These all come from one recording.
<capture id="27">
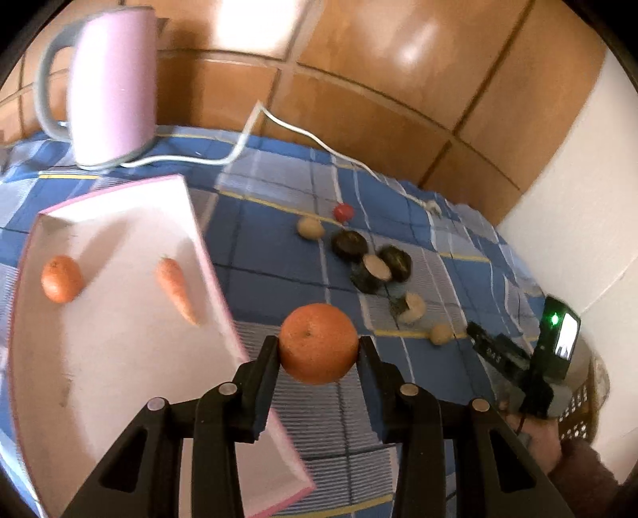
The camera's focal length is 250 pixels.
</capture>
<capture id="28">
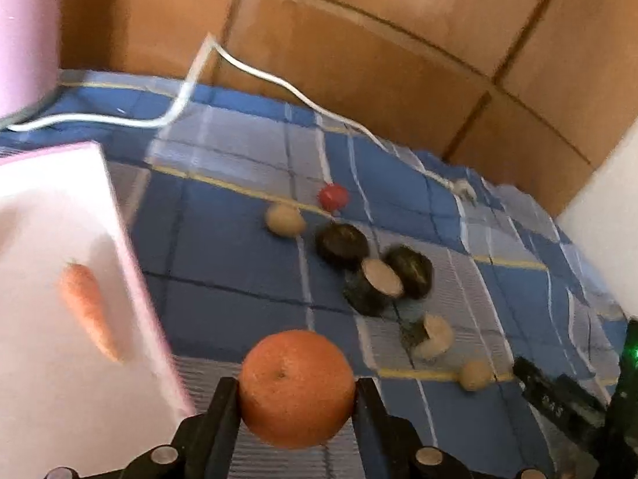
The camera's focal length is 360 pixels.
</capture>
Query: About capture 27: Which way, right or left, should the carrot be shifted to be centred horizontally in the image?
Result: right
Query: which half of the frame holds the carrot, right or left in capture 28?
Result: left
